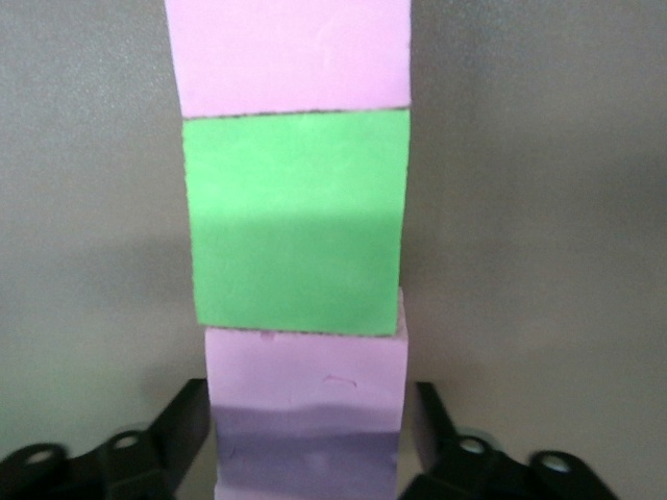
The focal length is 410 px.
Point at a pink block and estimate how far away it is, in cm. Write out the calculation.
Location: (248, 56)
Edge pixels: (173, 58), (409, 58)
Apparent size = 409 - 173 = 236 px
Actual size ≈ 5.9 cm
Distance = focal length * actual size / apparent size = 410 * 5.9 / 236 = 10.2 cm
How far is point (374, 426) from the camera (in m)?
0.125
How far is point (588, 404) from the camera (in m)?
0.177
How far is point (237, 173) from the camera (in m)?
0.108
